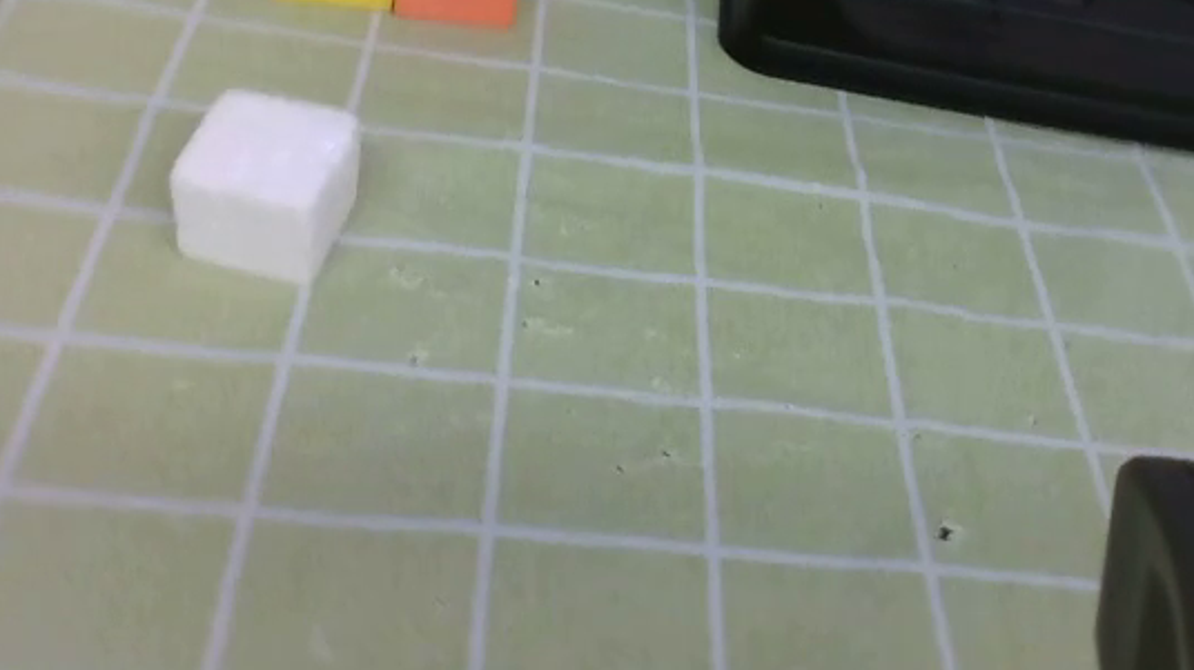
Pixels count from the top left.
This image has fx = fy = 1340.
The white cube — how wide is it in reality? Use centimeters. 4.4 cm
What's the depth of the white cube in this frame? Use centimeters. 31.4 cm
